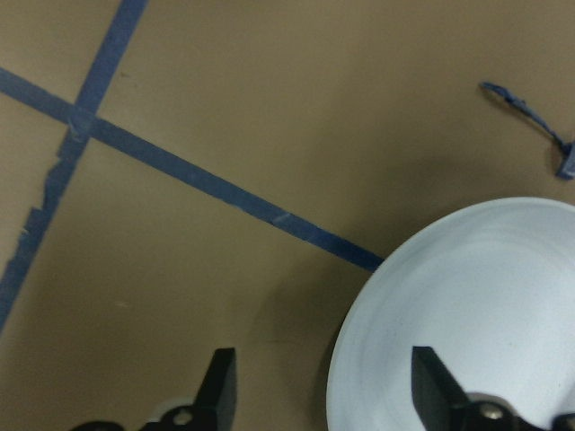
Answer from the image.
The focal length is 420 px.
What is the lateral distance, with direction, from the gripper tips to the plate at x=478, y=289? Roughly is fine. Looks like 10 cm to the right.
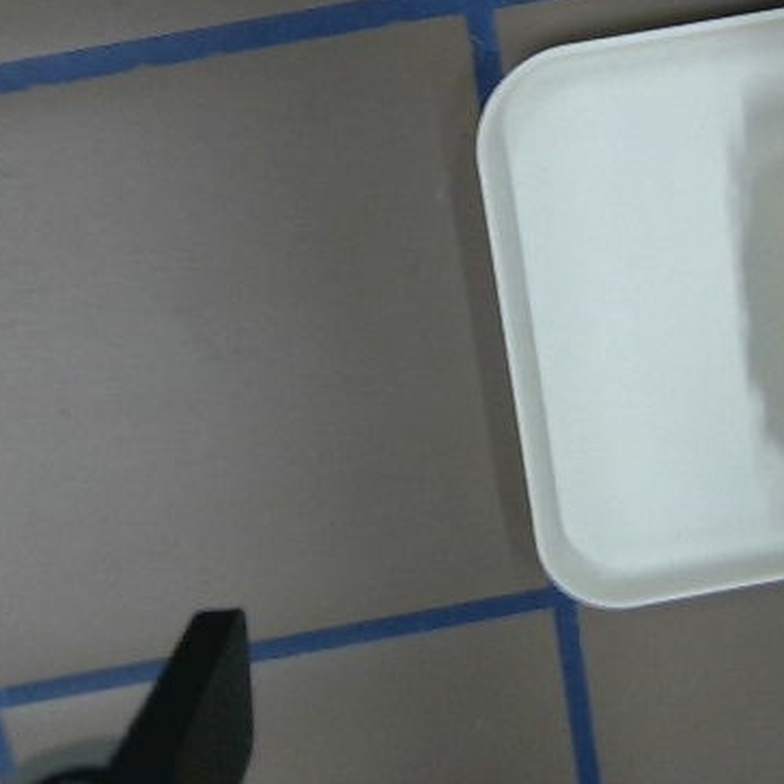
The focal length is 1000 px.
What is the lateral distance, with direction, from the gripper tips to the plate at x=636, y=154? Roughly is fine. Looks like 5 cm to the right.
